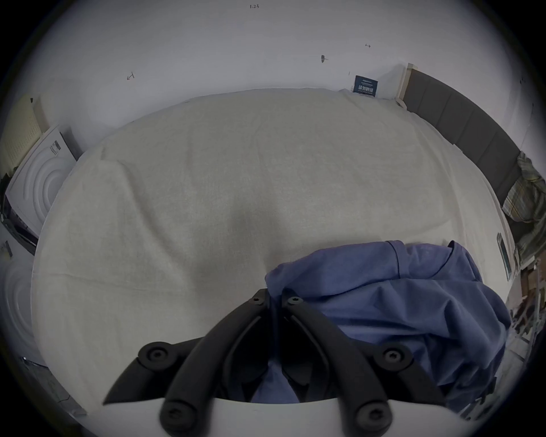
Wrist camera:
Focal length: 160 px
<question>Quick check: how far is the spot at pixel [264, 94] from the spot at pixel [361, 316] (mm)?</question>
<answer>705 millimeters</answer>
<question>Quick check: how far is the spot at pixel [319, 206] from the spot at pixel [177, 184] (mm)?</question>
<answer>215 millimeters</answer>
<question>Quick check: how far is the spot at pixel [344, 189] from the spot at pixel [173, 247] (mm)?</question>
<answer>243 millimeters</answer>
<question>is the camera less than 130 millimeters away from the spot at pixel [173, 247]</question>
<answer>Nope</answer>
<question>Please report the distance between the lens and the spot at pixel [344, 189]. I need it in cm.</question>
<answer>22.1 centimeters</answer>
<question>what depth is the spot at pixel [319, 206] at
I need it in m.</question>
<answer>0.204 meters</answer>
